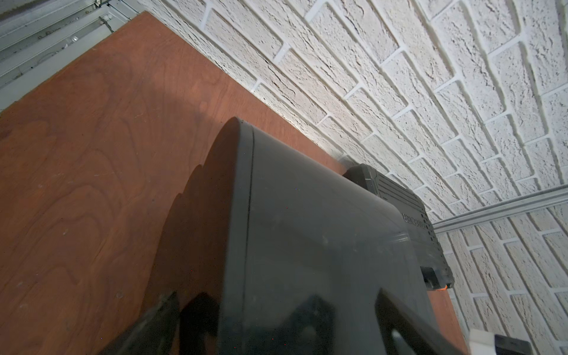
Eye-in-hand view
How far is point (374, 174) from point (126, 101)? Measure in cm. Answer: 49.8 centimetres
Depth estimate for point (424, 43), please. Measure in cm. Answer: 37.1 centimetres
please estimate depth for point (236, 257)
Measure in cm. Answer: 8.5 centimetres
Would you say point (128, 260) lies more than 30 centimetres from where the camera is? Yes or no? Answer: no
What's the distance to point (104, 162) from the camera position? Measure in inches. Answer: 8.7 inches
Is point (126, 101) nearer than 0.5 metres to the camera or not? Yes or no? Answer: yes
